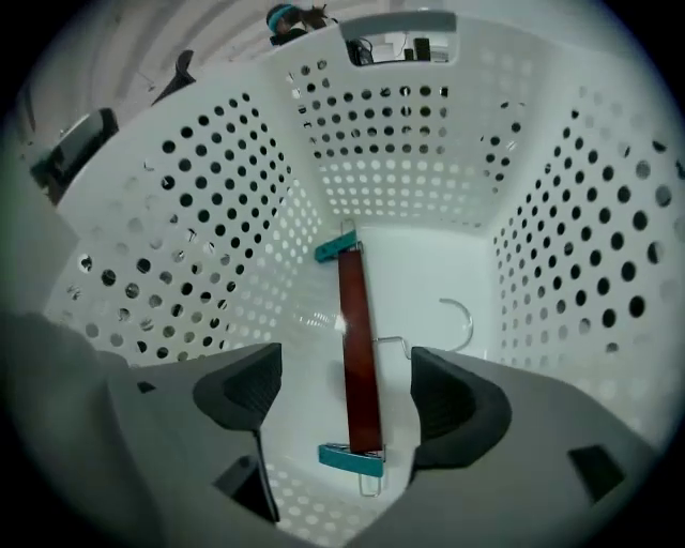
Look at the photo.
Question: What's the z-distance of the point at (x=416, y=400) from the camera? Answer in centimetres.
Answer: It's about 6.7 centimetres away.

